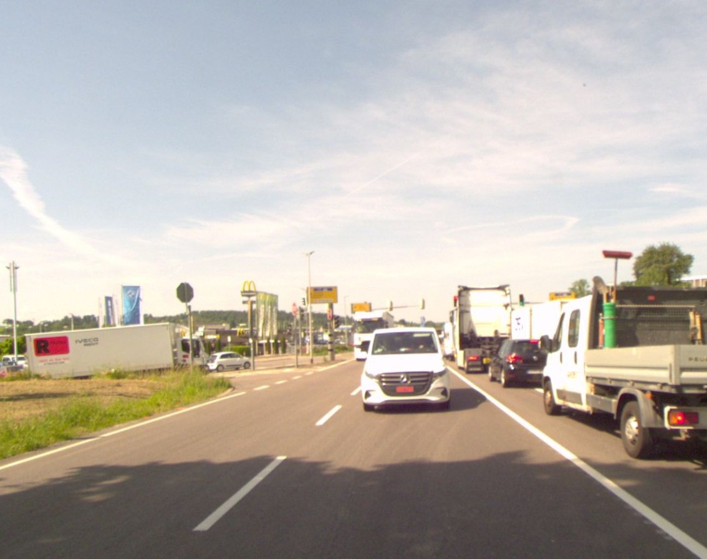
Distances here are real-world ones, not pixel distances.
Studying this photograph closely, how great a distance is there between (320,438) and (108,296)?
6285 centimetres

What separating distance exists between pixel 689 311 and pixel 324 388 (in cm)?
1422

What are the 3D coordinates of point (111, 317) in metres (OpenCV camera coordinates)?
(-26.79, 4.71, 66.71)

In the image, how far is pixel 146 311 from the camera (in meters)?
57.8

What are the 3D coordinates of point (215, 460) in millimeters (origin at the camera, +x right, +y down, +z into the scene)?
(-1993, 2689, 8333)

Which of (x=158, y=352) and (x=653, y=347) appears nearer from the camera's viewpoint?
(x=653, y=347)

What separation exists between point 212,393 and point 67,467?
32.3 ft

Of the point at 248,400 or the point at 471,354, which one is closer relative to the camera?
the point at 248,400

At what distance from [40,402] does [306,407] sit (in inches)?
378

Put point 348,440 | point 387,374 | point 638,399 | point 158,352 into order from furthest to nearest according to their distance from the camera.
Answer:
point 158,352
point 387,374
point 348,440
point 638,399

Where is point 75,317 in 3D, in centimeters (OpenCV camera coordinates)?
(-2356, 360, 5124)

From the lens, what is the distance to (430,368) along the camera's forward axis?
12798 mm

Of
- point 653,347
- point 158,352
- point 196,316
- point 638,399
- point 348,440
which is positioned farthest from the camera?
point 158,352

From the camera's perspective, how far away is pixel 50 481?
24.8ft

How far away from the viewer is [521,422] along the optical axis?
33.8ft

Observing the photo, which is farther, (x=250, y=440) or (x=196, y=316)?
(x=196, y=316)

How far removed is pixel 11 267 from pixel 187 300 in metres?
45.5

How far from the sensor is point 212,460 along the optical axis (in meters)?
8.42

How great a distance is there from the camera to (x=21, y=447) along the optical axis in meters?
9.98

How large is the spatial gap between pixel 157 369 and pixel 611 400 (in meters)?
25.3

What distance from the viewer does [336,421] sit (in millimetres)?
11850

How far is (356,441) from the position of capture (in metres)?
9.32

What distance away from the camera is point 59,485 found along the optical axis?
289 inches
